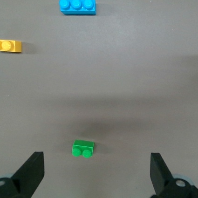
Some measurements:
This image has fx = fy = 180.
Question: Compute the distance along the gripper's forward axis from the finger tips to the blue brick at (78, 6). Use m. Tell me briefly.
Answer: Looks like 0.326 m.

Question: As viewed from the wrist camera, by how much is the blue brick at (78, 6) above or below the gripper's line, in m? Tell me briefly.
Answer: Move 0.248 m up.

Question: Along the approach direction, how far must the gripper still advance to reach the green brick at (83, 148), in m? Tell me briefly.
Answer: Looks like 0.362 m.

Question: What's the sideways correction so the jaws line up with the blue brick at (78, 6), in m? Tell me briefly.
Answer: Close to 0.072 m left.

